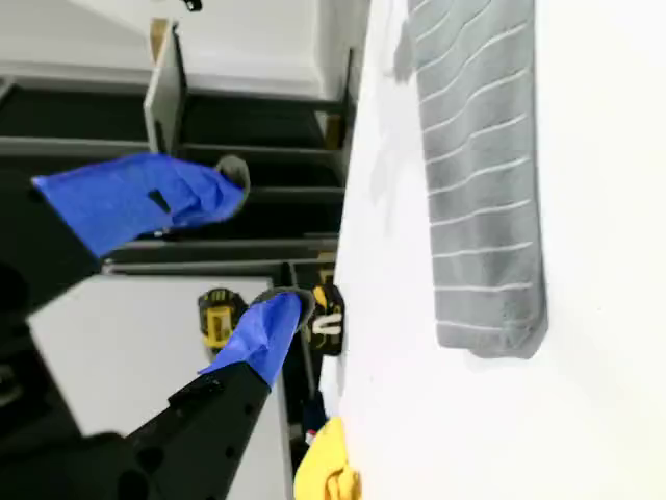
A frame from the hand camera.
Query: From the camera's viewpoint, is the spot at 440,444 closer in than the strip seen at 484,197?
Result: no
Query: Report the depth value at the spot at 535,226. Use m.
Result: 0.300m
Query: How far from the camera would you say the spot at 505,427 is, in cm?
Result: 33.9cm
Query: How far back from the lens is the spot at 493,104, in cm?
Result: 33.0cm
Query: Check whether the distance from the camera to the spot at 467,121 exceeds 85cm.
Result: no
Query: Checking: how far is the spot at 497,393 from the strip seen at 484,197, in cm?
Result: 14.4cm
